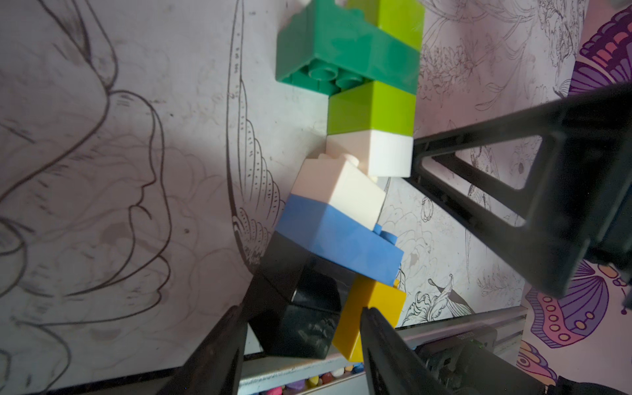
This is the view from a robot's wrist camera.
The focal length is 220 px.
Prompt: Along the approach direction, how far must the gripper still advance to reach the lime brick at column 374, row 106? Answer in cm.
Response: 4.0 cm

Prompt: the move, not forward, that aims the claw at the lime brick at column 374, row 106? Answer in cm.
Response: right by 3.0 cm; up by 7.7 cm

